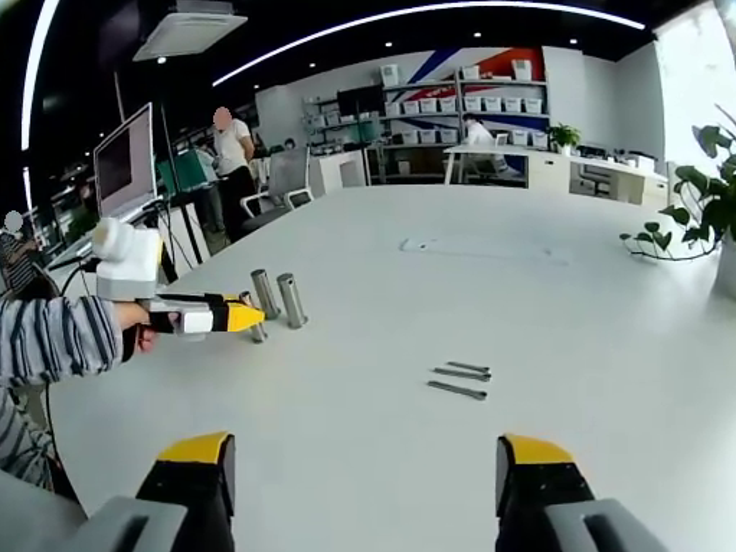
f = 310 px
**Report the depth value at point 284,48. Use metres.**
3.8

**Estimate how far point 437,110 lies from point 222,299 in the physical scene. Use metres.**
5.4

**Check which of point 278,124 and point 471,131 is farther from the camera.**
point 278,124

